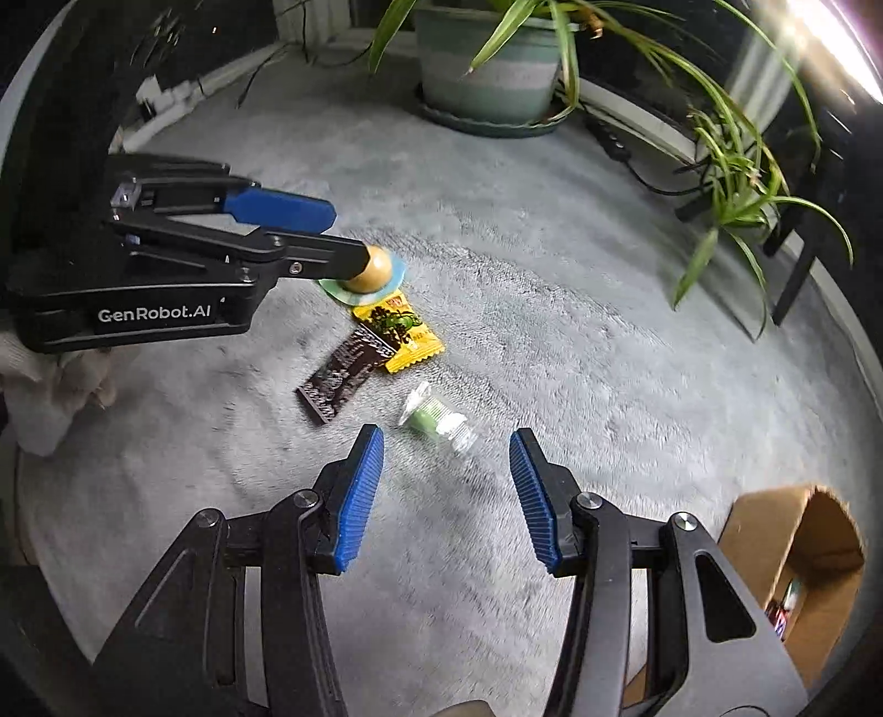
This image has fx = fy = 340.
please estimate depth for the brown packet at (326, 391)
That's 0.154 meters.

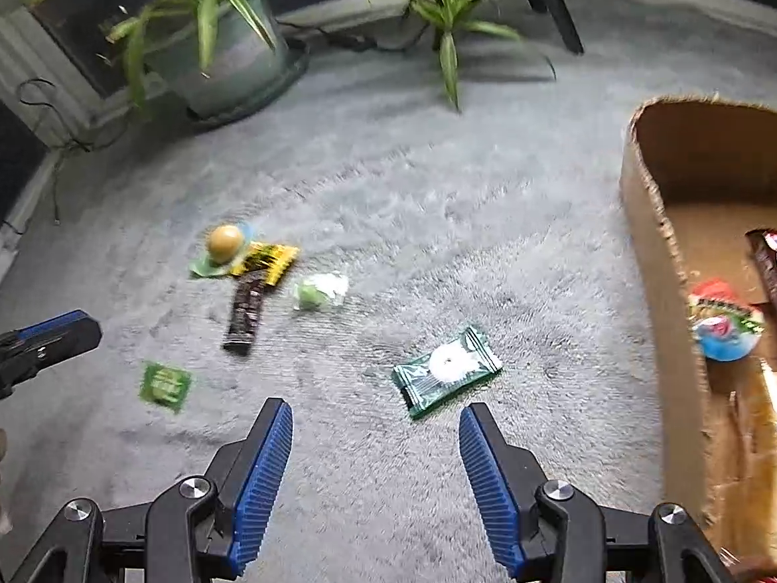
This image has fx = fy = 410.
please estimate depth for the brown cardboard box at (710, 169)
That's 0.162 meters.

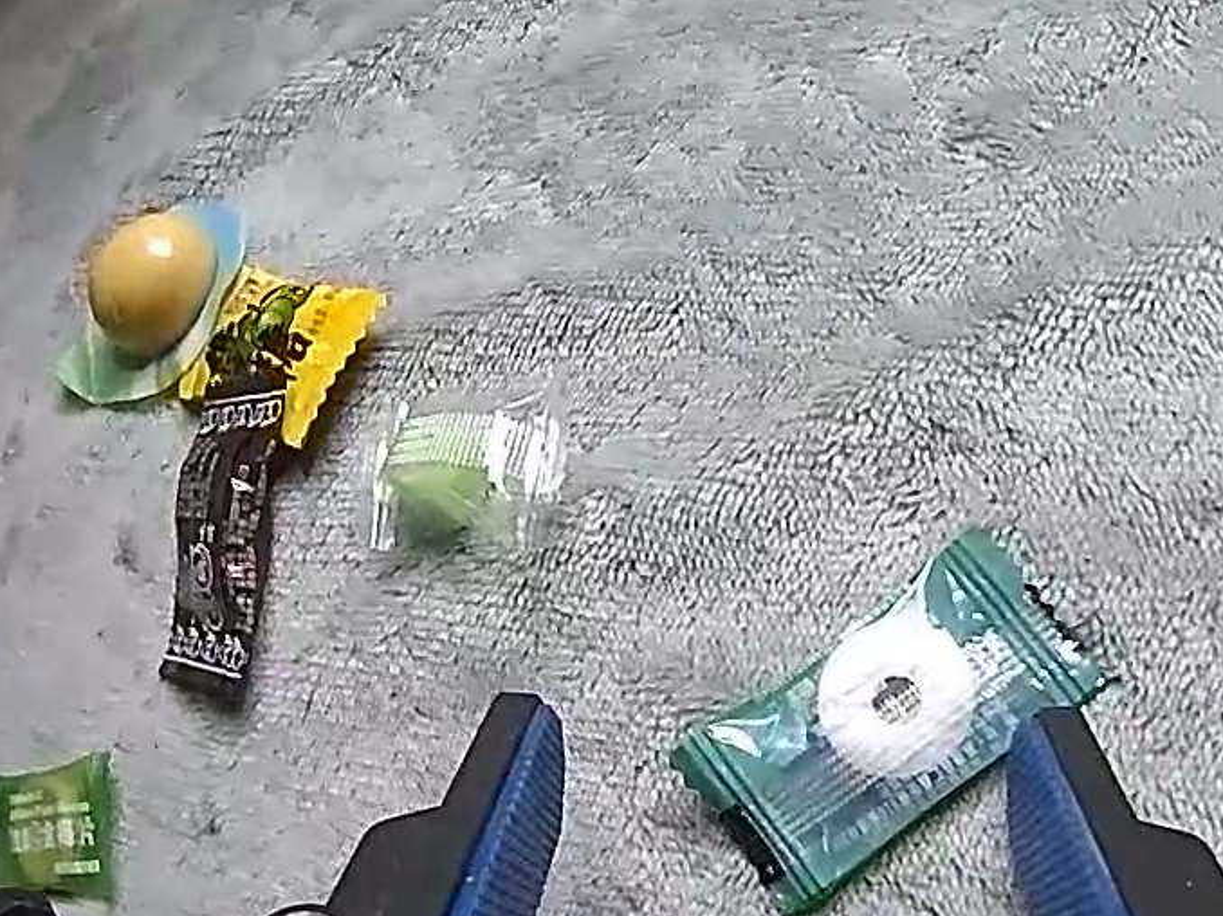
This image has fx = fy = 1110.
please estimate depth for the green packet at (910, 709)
That's 0.130 meters.

